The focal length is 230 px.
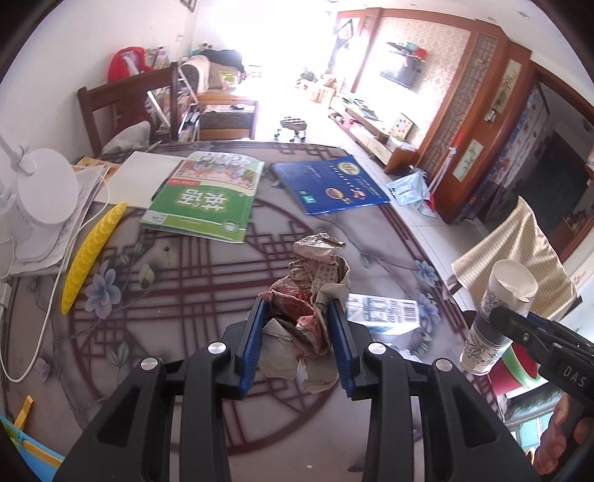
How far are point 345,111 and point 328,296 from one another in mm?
3621

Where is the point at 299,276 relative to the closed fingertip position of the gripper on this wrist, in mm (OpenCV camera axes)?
(2, -20, 1)

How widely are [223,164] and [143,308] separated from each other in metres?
0.341

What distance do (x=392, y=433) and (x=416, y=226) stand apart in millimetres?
2156

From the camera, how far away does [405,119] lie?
2342 millimetres

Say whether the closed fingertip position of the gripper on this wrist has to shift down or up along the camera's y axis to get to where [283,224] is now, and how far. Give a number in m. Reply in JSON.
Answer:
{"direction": "up", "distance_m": 0.080}

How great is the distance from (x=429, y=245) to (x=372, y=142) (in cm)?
153.6

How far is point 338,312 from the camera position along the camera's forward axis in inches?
4.02

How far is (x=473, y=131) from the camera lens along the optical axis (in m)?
1.528

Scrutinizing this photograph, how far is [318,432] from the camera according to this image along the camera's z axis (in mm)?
201

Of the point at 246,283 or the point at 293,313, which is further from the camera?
the point at 246,283

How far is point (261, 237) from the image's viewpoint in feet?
1.214

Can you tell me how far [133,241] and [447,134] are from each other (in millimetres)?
2700

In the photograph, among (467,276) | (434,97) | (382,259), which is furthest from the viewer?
(434,97)

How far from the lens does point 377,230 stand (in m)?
0.456

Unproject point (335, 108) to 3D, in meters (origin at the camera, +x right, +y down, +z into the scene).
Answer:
(0.627, -2.320, 3.187)

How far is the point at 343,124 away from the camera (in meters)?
3.058

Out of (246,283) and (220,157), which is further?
(220,157)

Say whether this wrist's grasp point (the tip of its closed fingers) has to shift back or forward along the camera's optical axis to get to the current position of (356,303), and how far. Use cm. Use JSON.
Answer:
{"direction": "forward", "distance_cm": 13.3}

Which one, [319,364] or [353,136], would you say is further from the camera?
[353,136]

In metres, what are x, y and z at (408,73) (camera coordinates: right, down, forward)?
(1.436, -2.277, 2.014)

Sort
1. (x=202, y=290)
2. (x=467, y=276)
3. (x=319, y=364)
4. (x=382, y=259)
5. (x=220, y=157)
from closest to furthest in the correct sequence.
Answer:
(x=319, y=364)
(x=202, y=290)
(x=382, y=259)
(x=220, y=157)
(x=467, y=276)

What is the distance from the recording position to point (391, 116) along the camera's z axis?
2605 mm

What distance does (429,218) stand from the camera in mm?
2058

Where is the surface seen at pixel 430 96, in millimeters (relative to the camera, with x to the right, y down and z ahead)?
(1577, -1827, 1902)

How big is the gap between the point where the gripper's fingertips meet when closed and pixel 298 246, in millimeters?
38

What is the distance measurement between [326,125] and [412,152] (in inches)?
56.59
